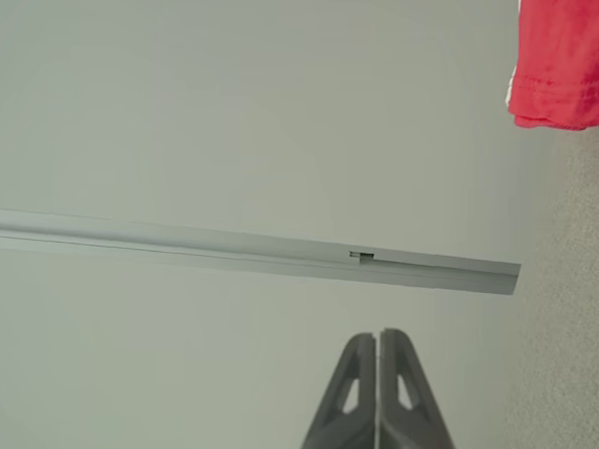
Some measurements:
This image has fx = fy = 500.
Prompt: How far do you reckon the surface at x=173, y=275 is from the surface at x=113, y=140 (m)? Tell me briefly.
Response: Somewhere around 0.205 m.

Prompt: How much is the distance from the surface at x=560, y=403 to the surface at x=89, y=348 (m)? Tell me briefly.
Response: Straight line: 0.764 m.

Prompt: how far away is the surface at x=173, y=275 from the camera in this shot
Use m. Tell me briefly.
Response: Somewhere near 0.785 m.

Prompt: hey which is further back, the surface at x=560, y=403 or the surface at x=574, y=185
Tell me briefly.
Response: That's the surface at x=574, y=185.

